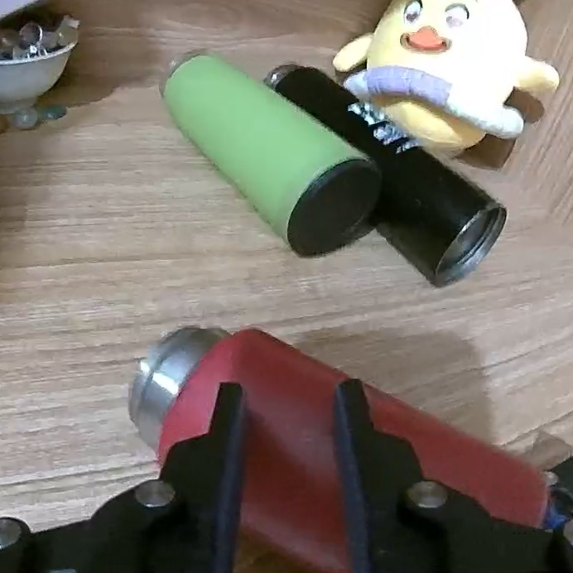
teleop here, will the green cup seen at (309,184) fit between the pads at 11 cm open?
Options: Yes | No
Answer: Yes
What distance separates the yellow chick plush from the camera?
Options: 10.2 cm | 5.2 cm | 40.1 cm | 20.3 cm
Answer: 40.1 cm
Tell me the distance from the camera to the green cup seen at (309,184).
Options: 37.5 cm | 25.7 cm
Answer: 25.7 cm
